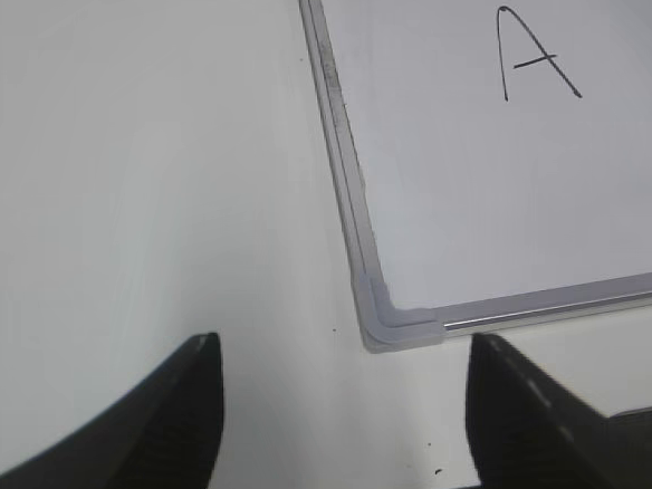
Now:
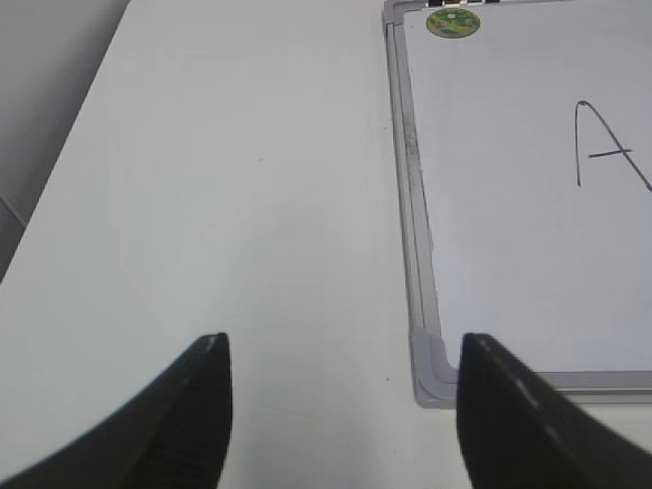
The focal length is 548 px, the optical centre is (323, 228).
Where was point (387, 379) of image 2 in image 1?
[334, 330]
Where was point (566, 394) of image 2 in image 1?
[510, 318]
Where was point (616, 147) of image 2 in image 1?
[541, 54]
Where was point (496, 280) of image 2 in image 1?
[432, 212]
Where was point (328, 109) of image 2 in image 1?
[237, 45]
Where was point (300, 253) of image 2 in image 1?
[227, 211]
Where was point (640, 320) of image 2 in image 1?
[576, 233]
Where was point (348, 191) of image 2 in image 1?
[270, 135]
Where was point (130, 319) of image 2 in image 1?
[50, 310]
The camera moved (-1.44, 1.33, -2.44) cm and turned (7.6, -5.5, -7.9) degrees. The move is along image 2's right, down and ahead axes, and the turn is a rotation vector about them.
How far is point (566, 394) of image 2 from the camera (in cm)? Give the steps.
In image 1: (510, 318)
Lens distortion: small
Without the rotation = (510, 318) rotated by (-7.6, 5.5, 7.9) degrees = (558, 431)
Disparity in y = 431 - 394 = 37 px
Pixels from centre = 431 - 228 = 203 px
Depth = (focal length · move down - pixels from centre · move ahead) / disparity = (548 · 1.33 - 203 · (-2.44)) / 37 = (728.84 - (-495.32)) / 37 = 1224.16 / 37 = 33.1 cm
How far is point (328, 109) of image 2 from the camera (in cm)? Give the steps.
In image 1: (237, 45)
Lens distortion: small
Without the rotation = (237, 45) rotated by (-7.6, 5.5, 7.9) degrees = (312, 118)
Disparity in x = 312 - 328 = -16 px
Pixels from centre = 312 - 323 = -11 px
Depth = (focal length · move right - pixels from centre · move ahead) / disparity = (548 · (-1.44) - (-11) · (-2.44)) / (-16) = (-789.12 - 26.84) / (-16) = -815.96 / (-16) = 51.0 cm
